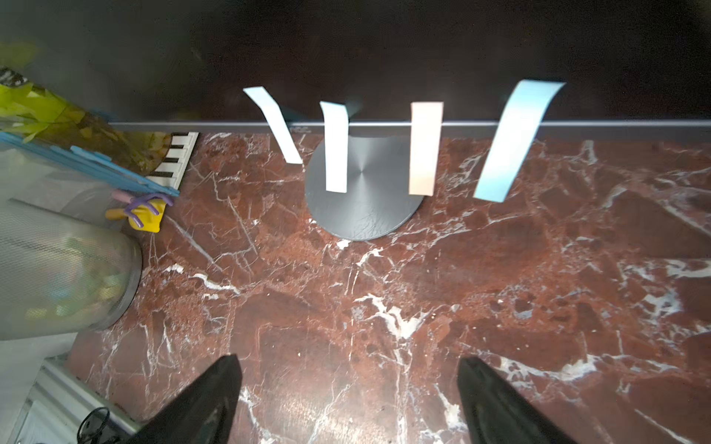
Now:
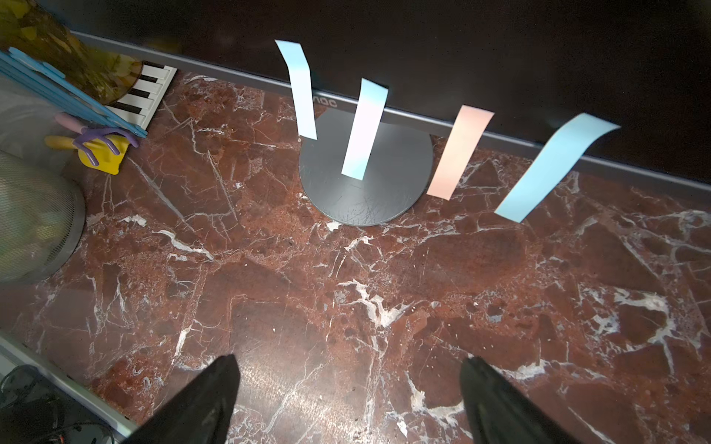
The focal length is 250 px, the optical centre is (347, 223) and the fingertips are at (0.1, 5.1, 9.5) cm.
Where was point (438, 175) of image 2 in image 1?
[414, 173]
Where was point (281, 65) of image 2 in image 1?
[257, 108]
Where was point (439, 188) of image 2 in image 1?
[419, 186]
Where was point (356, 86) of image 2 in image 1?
[319, 109]
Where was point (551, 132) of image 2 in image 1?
[503, 107]
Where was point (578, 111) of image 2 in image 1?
[520, 79]
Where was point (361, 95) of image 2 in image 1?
[325, 116]
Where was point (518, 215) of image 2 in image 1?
[498, 195]
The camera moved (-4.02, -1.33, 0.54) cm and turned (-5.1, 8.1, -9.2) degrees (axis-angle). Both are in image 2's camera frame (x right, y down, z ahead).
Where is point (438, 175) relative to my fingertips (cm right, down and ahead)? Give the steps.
In image 1: (414, 173)
Lens distortion: small
With the camera's turn undone = (414, 173) rotated by (5.1, -8.1, 9.2) degrees = (387, 160)
Parallax in x = 387 - 438 = -51 px
Pixels from centre = 387 - 347 = 40 px
Depth = (focal length * move right - pixels from centre * move ahead) / parallax = (250 * (-4.02) - 40 * 0.54) / (-51) = (-1005 - 21.6) / (-51) = -1026.6 / (-51) = 20.1 cm
Right of the camera ≈ 7.3 cm
Down from the camera ≈ -3.6 cm
From the fingertips = (right, down, depth) - fingertips = (7.3, -3.6, 20.1) - (0.1, 5.1, 9.5) = (7.2, -8.7, 10.6) cm
Is that point where the fingertips would close? no
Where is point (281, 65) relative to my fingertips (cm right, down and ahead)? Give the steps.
In image 1: (257, 108)
Lens distortion: small
With the camera's turn undone = (257, 108) rotated by (5.1, -8.1, 9.2) degrees = (233, 54)
Parallax in x = 233 - 281 = -48 px
Pixels from centre = 233 - 347 = -114 px
Depth = (focal length * move right - pixels from centre * move ahead) / parallax = (250 * (-4.02) - (-114) * 0.54) / (-48) = (-1005 - (-61.56)) / (-48) = -943.44 / (-48) = 19.7 cm
Right of the camera ≈ -5.2 cm
Down from the camera ≈ -11.6 cm
From the fingertips = (right, down, depth) - fingertips = (-5.2, -11.6, 19.7) - (0.1, 5.1, 9.5) = (-5.3, -16.7, 10.2) cm
Is that point where the fingertips would close? no
